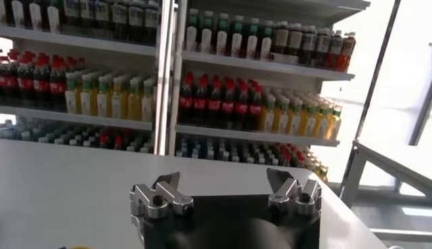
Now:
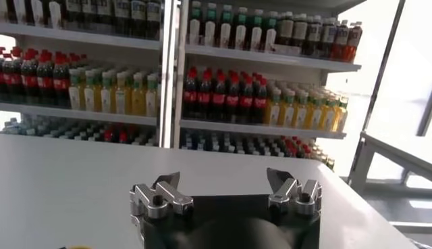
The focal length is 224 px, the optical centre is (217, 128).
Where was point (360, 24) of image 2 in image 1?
[353, 35]
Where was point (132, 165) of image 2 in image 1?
[125, 172]
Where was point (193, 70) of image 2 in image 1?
[189, 76]
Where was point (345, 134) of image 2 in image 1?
[338, 142]
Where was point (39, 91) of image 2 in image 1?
[35, 94]
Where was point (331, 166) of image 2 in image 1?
[325, 173]
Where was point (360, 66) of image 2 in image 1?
[353, 75]
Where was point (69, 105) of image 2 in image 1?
[65, 109]
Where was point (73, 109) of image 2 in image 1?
[69, 113]
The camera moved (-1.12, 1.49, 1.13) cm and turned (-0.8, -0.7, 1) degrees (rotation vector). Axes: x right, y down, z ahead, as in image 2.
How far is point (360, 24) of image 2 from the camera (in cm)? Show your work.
In image 1: (353, 35)
Lens distortion: small
Corrected for the turn = (353, 35) rotated by (0.8, 0.7, -1) degrees = (356, 28)
Shift in x = 356 - 360 = -4 px, too small to triangulate
Depth by eye: about 109.1 cm
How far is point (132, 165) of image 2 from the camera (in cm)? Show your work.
In image 1: (125, 172)
Lens distortion: small
Corrected for the turn = (125, 172) rotated by (0.8, 0.7, -1) degrees = (129, 170)
Shift in y = 170 - 165 = 5 px, too small to triangulate
Depth by eye: about 48.5 cm
